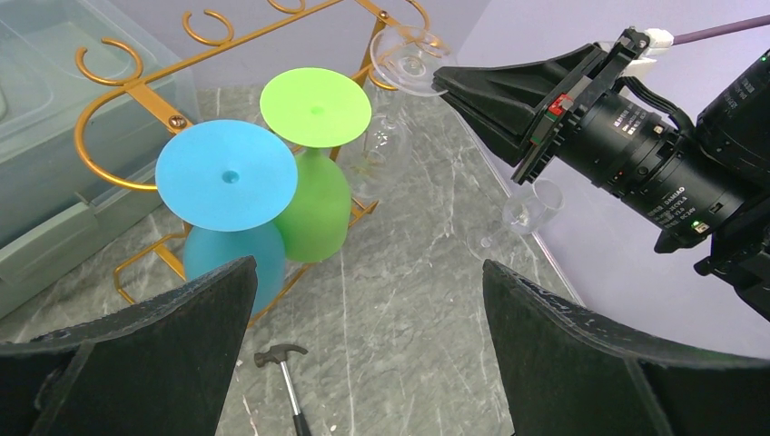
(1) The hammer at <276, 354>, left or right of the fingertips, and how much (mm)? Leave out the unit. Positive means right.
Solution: -130
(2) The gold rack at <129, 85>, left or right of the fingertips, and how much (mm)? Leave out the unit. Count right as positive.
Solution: -150
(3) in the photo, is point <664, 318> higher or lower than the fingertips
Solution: lower
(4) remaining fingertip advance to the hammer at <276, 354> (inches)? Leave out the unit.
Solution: 4
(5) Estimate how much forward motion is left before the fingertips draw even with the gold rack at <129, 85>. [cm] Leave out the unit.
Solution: 13
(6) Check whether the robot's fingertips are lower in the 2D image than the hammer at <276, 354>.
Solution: no
